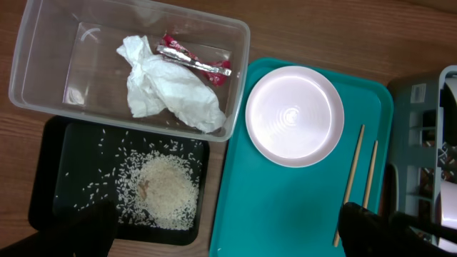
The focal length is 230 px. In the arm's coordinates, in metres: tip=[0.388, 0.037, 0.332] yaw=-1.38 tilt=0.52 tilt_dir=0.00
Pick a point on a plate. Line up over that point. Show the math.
Plate: at (294, 107)
Spot straight below the gripper: (209, 157)
Offset right in the image ~ 0.160 m
Offset up in the image ~ 0.096 m
Image right, in the arm's axes = (cos(yaw), sin(yaw)) = (cos(-1.38), sin(-1.38)) = (0.190, -0.982)
Image up, in the arm's axes = (-sin(yaw), cos(yaw)) = (0.982, 0.190)
Move = offset right * image right + offset up * image up = 0.160 * (0.190, -0.982) + 0.096 * (0.982, 0.190) = (0.125, -0.139) m
Goal = tip + move = (0.388, 0.037) + (0.125, -0.139) = (0.513, -0.102) m
Length of the move = sqrt(0.125**2 + (-0.139)**2) = 0.187 m
Already lined up (within 0.02 m)? 0.187 >= 0.02, so no
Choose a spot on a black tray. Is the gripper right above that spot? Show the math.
Black tray: at (72, 135)
Spot straight below the gripper: (209, 157)
Offset right in the image ~ -0.243 m
Offset up in the image ~ 0.038 m
Image right, in the arm's axes = (cos(yaw), sin(yaw)) = (cos(-1.38), sin(-1.38)) = (0.190, -0.982)
Image up, in the arm's axes = (-sin(yaw), cos(yaw)) = (0.982, 0.190)
Move = offset right * image right + offset up * image up = -0.243 * (0.190, -0.982) + 0.038 * (0.982, 0.190) = (-0.009, 0.246) m
Goal = tip + move = (0.388, 0.037) + (-0.009, 0.246) = (0.379, 0.283) m
Length of the move = sqrt((-0.009)**2 + 0.246**2) = 0.246 m
Lined up (within 0.02 m)? 0.246 >= 0.02, so no
